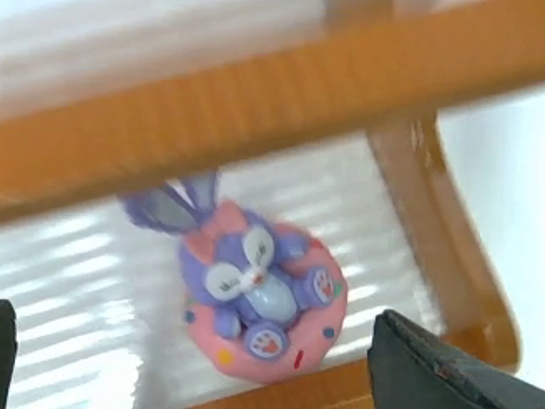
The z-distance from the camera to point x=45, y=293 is 26 cm.
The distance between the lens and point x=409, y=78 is 13 cm.
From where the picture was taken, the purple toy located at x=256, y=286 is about 24 cm away.
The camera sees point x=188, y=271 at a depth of 24 cm.
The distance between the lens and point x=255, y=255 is 24 cm.
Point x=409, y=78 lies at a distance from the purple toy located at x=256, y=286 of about 12 cm.
